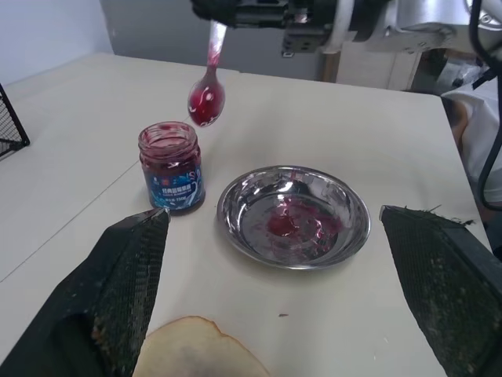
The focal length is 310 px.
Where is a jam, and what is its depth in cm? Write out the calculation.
Pixel: (169, 151)
Edges: (166, 123), (176, 213)
Size in the image = √((176 - 166)² + (213 - 123)²) = 91 px
True size ≈ 8.6 cm
Distance = focal length × true size / size in the image = 310 × 8.6 / 91 = 29.3 cm
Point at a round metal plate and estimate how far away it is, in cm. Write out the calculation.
Pixel: (293, 217)
Edges: (217, 217), (369, 217)
Size in the image = 369 - 217 = 152 px
True size ≈ 13.4 cm
Distance = focal length × true size / size in the image = 310 × 13.4 / 152 = 27.3 cm
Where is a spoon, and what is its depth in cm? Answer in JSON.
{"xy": [206, 97], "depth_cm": 24.5}
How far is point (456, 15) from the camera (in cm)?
21.3
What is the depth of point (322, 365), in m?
0.20
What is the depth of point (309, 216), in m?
0.30
